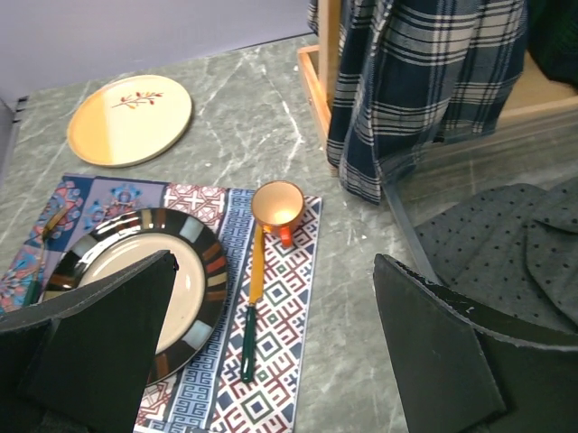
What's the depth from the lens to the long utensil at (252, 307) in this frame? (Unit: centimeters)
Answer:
41.3
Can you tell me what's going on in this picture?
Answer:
A gripper's two dark fingers hover over a grey surface with a plate, a cup and a knife on a patterned mat, another plate nearby, and some fabric to the right.
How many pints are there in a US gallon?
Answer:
Eight pints
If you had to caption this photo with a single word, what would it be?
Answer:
Tableware
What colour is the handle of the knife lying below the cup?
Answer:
Dark green
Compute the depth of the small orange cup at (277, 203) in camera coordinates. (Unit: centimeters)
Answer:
42.8
